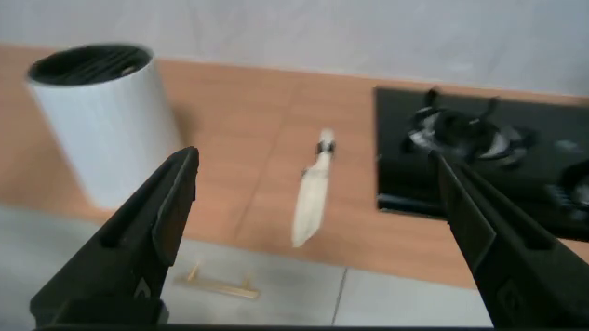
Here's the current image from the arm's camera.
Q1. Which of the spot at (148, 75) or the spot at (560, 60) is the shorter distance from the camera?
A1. The spot at (148, 75).

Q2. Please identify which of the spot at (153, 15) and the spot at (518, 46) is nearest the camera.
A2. The spot at (518, 46).

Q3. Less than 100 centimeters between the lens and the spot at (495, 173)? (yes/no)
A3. Yes.

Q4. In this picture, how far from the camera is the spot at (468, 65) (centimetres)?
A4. 78.5 centimeters.

